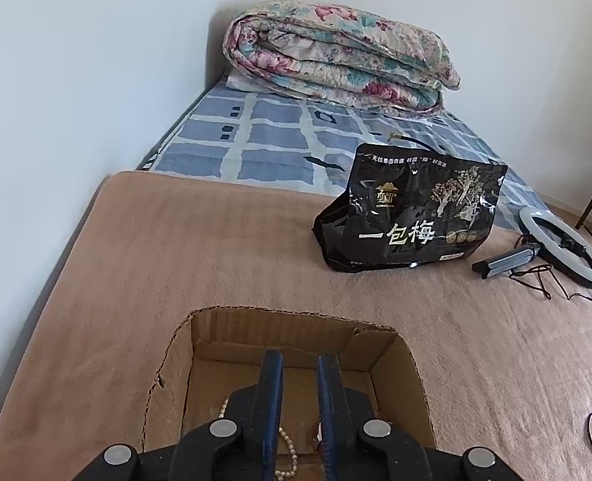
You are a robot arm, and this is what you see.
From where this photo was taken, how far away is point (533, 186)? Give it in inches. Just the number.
67.1

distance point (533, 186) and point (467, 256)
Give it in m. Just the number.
1.771

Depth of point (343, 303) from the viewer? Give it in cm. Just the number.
34.7

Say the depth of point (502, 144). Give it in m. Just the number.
1.567

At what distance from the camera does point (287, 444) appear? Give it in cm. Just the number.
21.5

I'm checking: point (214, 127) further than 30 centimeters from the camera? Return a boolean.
True

